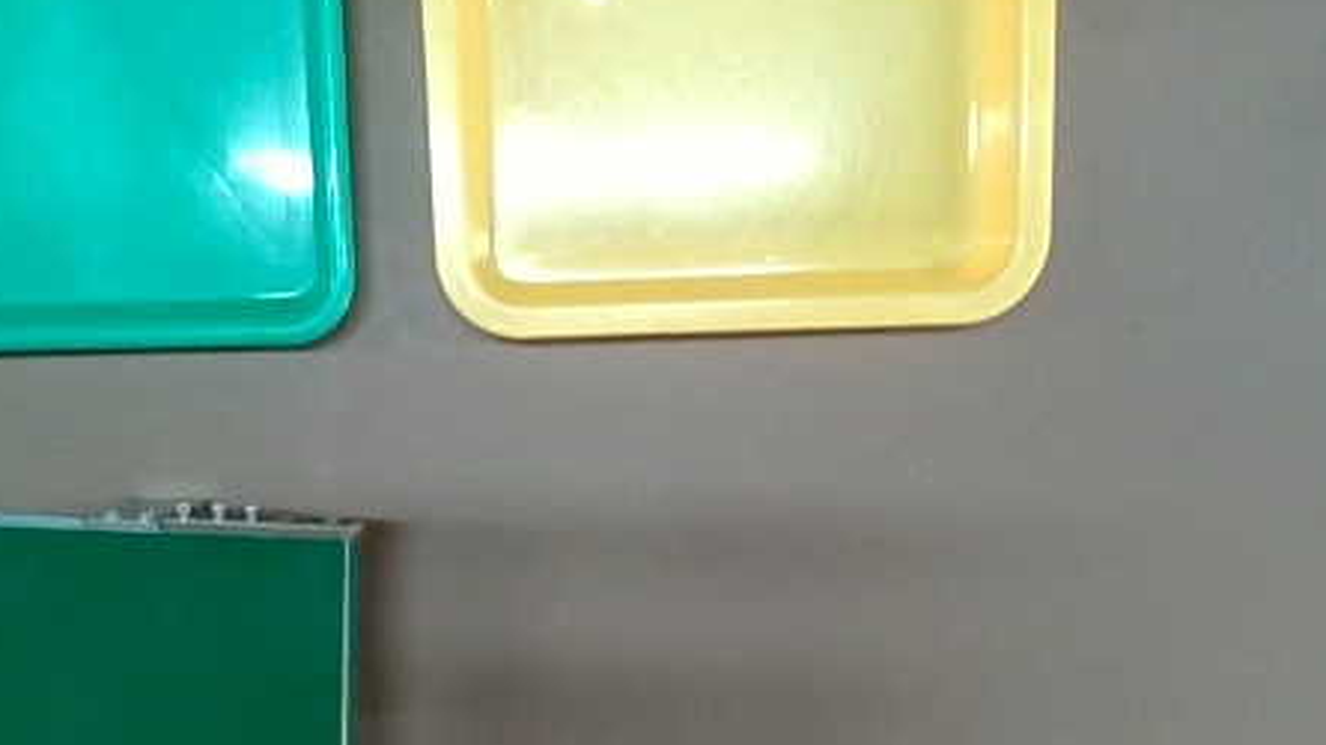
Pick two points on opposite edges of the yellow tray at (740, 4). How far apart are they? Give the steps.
True span ≈ 26.7 cm
Edges: (427, 52), (1053, 52)
Span in pixels = 1053 - 427 = 626 px
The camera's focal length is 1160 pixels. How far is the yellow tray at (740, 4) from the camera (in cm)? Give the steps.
Depth = focal length × true span / span in pixels = 1160 × 26.7 / 626 = 49.5 cm
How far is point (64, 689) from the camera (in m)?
0.486
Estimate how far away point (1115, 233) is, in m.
0.516
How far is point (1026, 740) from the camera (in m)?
0.551
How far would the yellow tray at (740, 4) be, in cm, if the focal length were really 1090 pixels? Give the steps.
Depth = focal length × true span / span in pixels = 1090 × 26.7 / 626 = 46.5 cm
